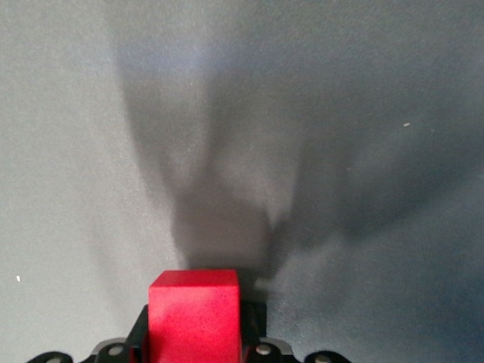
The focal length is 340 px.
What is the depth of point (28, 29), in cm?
11.8
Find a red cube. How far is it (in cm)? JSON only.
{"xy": [194, 305], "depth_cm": 13.2}
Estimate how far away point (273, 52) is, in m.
0.112
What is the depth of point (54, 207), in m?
0.162
